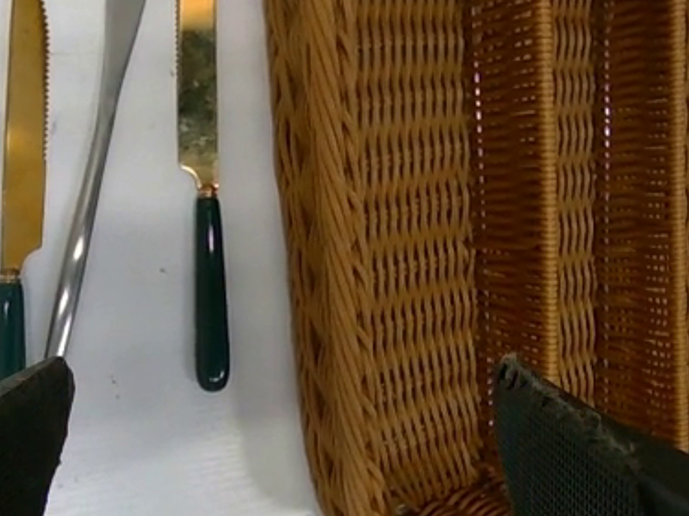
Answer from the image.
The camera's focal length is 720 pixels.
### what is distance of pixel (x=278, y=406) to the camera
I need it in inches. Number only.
12.6

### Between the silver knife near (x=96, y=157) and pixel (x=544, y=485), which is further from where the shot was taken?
silver knife near (x=96, y=157)

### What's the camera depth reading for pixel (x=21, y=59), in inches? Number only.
10.0

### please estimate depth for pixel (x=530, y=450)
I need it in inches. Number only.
5.0

